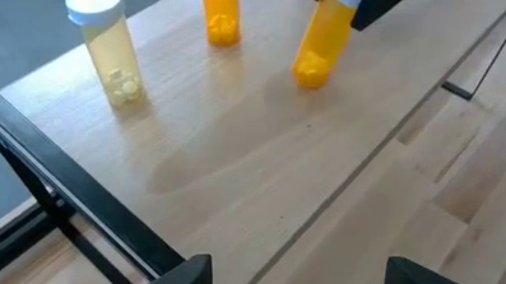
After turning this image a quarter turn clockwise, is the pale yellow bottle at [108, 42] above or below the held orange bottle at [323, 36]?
above

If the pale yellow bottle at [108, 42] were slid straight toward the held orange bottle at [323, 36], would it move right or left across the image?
right

